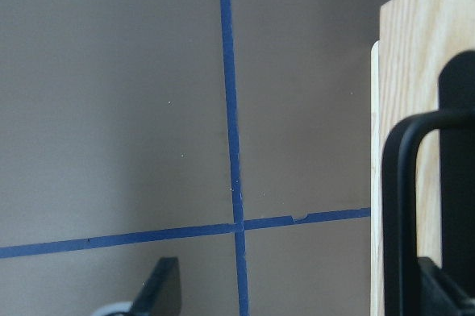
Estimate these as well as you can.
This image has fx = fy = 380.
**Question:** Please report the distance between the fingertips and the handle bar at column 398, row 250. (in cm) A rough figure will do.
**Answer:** Something like 4 centimeters.

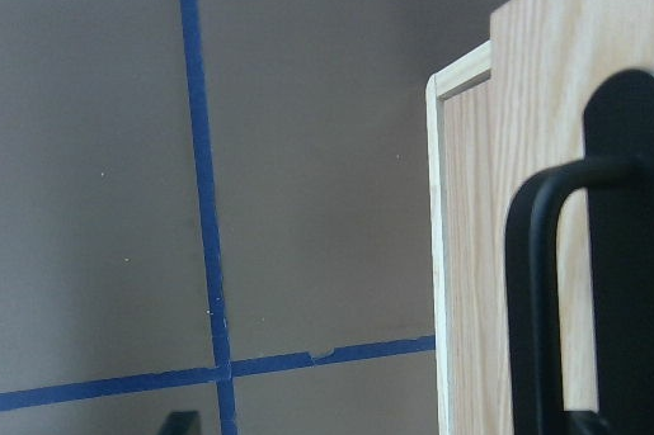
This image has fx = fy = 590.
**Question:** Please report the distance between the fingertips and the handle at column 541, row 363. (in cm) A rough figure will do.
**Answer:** Something like 5 centimeters.

